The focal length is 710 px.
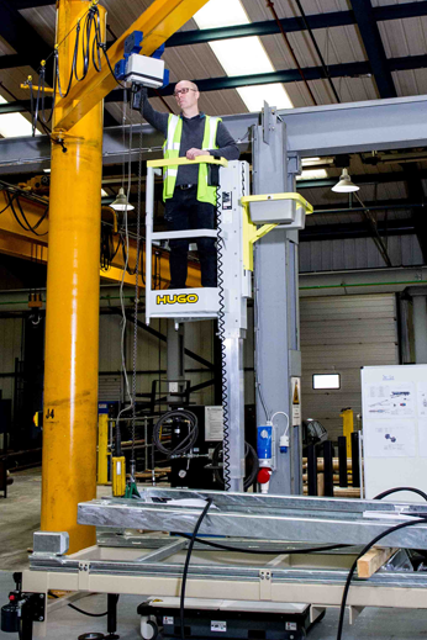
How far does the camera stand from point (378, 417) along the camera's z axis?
661 cm

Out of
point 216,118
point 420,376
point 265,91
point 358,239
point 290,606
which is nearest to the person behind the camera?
point 290,606

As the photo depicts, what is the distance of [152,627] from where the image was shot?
4.79 metres

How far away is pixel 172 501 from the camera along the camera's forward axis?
3.77 meters

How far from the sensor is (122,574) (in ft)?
11.0

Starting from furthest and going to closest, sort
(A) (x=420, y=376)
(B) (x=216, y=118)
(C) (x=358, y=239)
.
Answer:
(C) (x=358, y=239)
(A) (x=420, y=376)
(B) (x=216, y=118)

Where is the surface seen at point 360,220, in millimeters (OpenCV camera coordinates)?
(3575, -2423, 17218)

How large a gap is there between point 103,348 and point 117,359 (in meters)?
0.69

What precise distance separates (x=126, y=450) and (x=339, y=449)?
6.09 m

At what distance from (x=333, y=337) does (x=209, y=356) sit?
14.2ft

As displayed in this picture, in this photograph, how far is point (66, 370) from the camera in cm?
612

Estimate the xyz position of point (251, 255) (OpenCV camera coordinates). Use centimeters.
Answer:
(25, -43, 473)

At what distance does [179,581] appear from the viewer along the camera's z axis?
3.24 meters

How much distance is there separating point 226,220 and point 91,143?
7.71ft

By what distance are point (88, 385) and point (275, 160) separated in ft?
8.57

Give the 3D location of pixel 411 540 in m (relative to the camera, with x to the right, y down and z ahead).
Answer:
(0.85, 0.95, 3.04)

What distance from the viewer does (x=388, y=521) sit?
3.20 metres

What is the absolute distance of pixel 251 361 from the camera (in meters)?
20.0

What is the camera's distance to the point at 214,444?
38.1 feet

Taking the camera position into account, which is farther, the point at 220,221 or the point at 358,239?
the point at 358,239

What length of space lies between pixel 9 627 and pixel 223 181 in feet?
9.57

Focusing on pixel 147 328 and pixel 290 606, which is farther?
pixel 147 328

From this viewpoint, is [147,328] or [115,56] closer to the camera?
[115,56]
